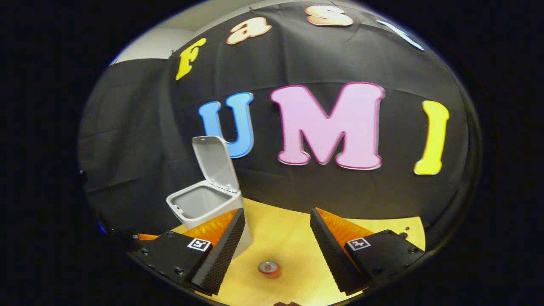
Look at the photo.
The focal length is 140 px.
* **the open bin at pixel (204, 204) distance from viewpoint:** 0.454 m
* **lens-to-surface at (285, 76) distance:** 0.383 m
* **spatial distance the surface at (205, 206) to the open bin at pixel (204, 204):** 0.010 m
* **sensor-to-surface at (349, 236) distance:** 0.075 m
